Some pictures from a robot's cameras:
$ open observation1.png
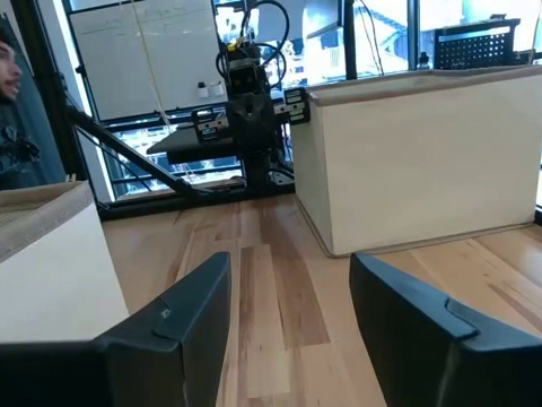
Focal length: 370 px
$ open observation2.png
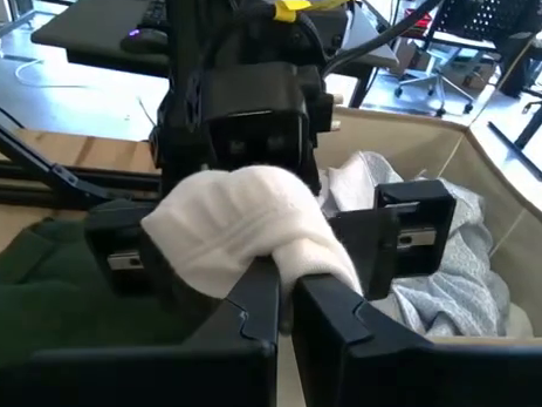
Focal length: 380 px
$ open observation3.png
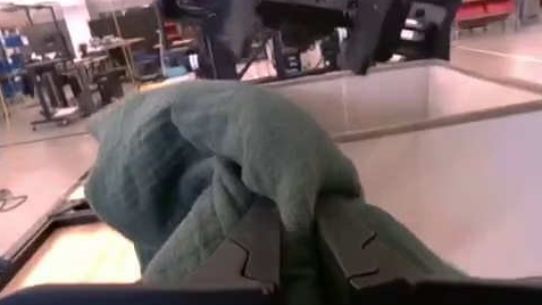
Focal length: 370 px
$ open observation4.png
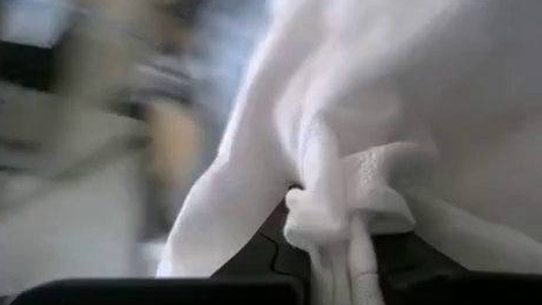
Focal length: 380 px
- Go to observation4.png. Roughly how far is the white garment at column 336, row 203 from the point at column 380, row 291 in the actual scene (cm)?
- That's roughly 2.4 cm.
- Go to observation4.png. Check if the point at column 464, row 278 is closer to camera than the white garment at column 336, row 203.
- yes
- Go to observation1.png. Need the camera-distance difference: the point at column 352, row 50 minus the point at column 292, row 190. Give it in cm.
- By about 70.1 cm.
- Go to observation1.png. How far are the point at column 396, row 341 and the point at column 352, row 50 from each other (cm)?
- The distance is about 157.4 cm.
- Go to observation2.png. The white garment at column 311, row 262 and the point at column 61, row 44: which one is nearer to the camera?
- The white garment at column 311, row 262 sits closer.
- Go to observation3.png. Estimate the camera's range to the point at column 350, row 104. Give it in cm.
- About 60.6 cm from the camera.
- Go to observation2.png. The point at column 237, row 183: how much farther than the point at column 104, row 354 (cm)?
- About 7.4 cm further away.
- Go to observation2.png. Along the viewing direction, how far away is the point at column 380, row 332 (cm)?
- 6.4 cm from the camera.
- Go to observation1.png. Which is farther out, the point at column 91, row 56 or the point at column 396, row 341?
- The point at column 91, row 56 is more distant.
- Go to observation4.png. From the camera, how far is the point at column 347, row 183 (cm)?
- I'd estimate 8.8 cm.
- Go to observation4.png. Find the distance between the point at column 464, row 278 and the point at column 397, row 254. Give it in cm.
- Just about 2.8 cm.
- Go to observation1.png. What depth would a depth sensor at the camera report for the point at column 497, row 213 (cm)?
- It's about 49.7 cm away.
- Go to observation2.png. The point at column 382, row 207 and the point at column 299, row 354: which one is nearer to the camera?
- The point at column 299, row 354 is closer.
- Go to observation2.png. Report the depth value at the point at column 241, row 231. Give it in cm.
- About 10.4 cm from the camera.
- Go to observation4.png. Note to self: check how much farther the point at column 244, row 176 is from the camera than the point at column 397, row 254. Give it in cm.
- My estimate is 5.5 cm.
